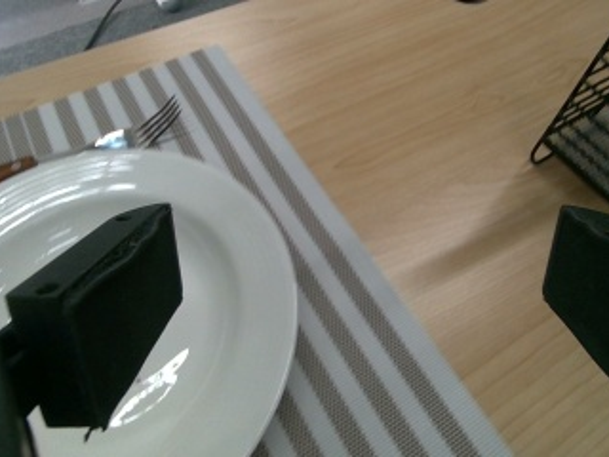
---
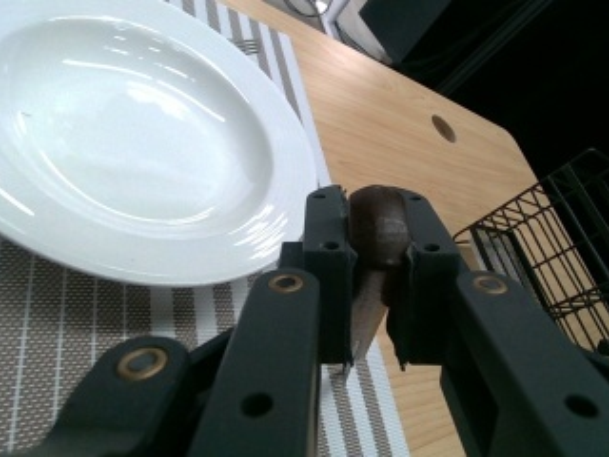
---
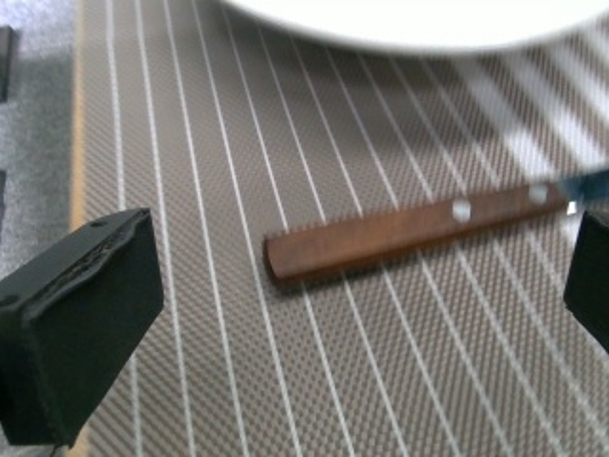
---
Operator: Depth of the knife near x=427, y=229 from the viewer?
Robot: 12.8 cm
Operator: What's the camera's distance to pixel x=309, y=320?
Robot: 12.2 cm
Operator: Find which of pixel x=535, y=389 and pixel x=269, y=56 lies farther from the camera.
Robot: Pixel x=269, y=56
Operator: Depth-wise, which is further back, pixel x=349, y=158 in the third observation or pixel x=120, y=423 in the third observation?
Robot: Pixel x=349, y=158 in the third observation
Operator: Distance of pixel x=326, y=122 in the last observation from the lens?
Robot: 16.0 cm
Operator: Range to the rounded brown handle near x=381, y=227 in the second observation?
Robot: 9.0 cm
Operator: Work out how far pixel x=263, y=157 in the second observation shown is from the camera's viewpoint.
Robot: 28.3 cm
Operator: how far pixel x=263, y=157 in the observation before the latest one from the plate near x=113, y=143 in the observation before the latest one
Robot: 9.0 cm
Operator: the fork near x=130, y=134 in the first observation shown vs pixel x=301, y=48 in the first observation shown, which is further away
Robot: Pixel x=301, y=48 in the first observation shown
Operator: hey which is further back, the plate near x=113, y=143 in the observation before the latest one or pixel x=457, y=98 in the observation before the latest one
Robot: Pixel x=457, y=98 in the observation before the latest one
